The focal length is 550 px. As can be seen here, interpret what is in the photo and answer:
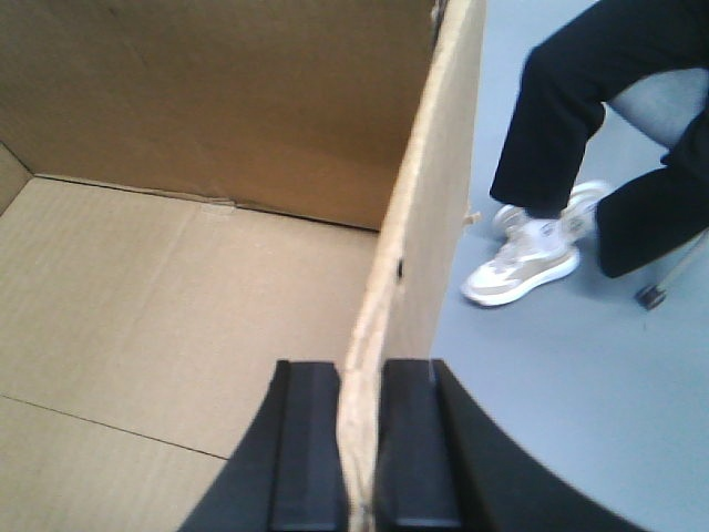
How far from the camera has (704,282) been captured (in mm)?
1154

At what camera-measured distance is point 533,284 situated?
114.1 cm

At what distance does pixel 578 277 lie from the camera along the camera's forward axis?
1110mm

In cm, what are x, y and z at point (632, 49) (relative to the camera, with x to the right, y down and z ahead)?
(46.3, -33.0, 91.9)

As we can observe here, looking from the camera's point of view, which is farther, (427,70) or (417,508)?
(427,70)

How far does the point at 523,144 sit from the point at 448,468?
3.383 feet

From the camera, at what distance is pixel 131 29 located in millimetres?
265

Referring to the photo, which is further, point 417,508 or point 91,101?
point 91,101

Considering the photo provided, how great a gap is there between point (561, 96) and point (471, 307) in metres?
0.45

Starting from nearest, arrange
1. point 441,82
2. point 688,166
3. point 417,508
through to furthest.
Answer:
1. point 417,508
2. point 441,82
3. point 688,166

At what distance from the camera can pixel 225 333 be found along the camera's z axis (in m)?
0.32

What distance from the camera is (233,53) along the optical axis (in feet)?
0.85

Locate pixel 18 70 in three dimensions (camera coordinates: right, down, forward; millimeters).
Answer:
(-163, -87, 269)

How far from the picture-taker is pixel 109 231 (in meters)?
0.36

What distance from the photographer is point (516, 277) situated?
1.17m

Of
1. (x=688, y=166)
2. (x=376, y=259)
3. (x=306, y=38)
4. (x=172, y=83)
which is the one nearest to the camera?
(x=376, y=259)

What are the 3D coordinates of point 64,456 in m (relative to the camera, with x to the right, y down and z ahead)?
(-0.154, 0.111, 0.295)

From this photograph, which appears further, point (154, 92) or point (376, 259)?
point (154, 92)

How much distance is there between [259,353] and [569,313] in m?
0.88

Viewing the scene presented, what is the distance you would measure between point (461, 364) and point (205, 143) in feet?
2.78

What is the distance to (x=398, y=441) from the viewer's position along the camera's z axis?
0.09 meters

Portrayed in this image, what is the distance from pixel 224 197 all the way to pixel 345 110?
119 millimetres

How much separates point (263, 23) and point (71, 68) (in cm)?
12.4
